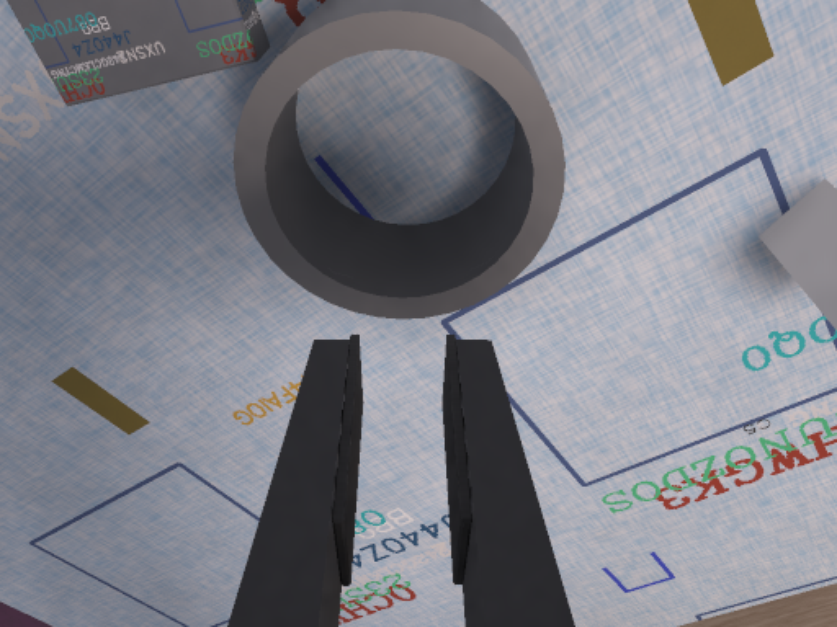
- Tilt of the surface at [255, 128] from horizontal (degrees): 0
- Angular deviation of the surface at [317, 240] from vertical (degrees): 0
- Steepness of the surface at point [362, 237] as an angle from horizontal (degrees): 90
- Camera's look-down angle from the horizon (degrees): 53
